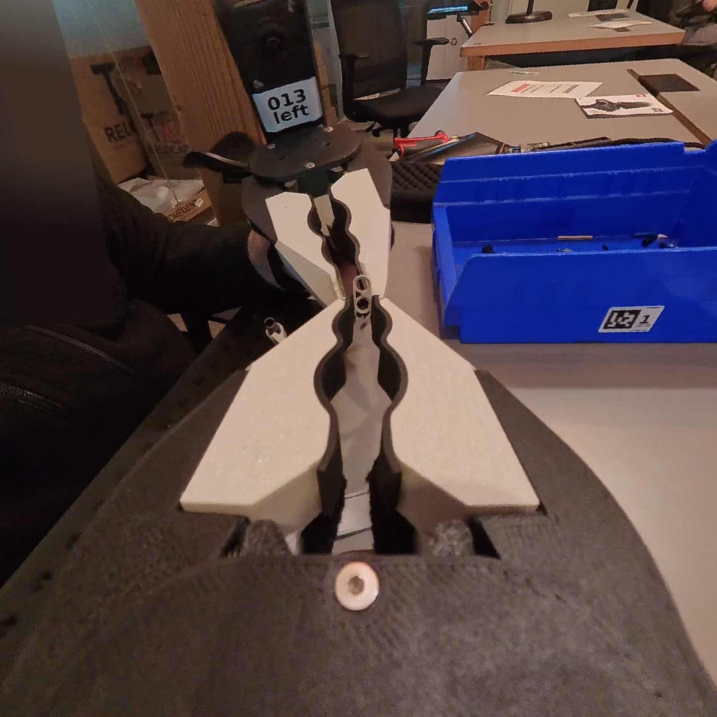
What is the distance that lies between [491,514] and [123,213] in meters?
0.411

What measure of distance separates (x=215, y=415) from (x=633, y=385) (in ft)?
1.083

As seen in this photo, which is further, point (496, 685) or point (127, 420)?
point (127, 420)

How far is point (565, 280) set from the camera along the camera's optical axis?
0.271 m

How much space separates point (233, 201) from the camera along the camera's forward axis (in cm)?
66.8

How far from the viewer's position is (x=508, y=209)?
1.404ft

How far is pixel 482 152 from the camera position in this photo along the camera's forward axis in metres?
0.673

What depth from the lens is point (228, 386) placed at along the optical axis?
0.089 m

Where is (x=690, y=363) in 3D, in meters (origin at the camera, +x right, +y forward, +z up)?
(0.275, 0.303, -0.003)

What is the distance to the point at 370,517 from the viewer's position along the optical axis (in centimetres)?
24.5

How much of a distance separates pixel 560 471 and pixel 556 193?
0.446 m

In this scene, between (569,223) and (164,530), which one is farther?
(569,223)

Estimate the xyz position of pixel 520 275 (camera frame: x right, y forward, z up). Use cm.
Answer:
(12.2, 27.0, 6.4)

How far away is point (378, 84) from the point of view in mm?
2148

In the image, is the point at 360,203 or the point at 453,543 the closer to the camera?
the point at 453,543

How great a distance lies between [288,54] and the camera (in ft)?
0.623

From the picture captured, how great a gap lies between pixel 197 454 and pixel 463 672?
0.181 feet
